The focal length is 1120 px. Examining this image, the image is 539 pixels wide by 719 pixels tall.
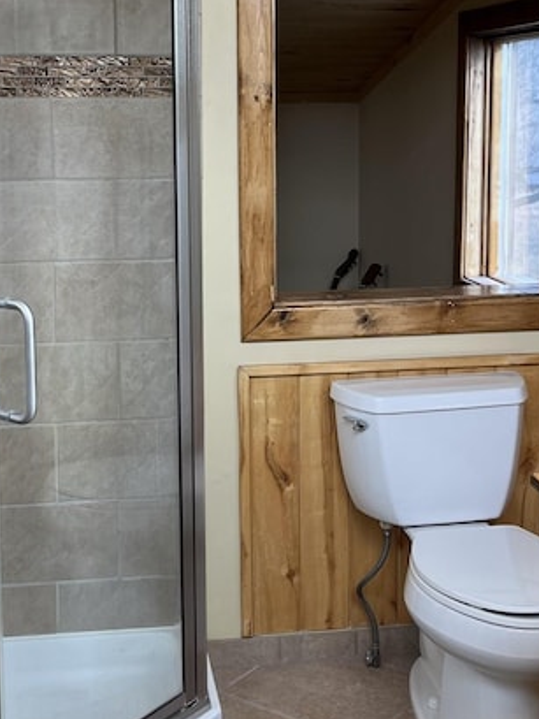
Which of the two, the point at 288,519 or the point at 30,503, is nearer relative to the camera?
the point at 30,503

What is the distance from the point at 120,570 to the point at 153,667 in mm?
223

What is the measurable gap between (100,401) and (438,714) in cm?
108

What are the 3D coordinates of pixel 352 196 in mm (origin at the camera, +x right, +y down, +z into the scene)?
(394, -779, 5331)

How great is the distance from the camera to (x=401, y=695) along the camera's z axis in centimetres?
301

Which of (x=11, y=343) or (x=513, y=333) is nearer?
(x=11, y=343)

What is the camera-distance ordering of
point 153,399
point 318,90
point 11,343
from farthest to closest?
point 318,90 → point 153,399 → point 11,343

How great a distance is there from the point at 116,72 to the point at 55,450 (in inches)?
32.9

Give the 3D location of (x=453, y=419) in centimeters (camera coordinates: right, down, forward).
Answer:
(46, 14, 285)

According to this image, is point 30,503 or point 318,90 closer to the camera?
point 30,503

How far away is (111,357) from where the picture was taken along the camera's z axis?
8.22 ft

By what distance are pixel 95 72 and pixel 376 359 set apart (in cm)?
108

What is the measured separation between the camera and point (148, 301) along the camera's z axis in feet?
8.22

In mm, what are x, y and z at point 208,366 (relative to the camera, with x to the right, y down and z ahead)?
(-160, 16, 2937)

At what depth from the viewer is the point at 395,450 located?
284 cm

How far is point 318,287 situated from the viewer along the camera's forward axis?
18.0 ft

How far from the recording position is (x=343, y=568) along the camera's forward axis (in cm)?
312

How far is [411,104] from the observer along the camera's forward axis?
15.3 feet

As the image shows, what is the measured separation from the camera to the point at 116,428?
2.55m

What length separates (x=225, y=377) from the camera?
2951 millimetres

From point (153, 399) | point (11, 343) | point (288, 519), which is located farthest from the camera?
point (288, 519)

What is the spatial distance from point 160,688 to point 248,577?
1.72ft

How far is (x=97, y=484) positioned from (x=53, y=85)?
2.92ft
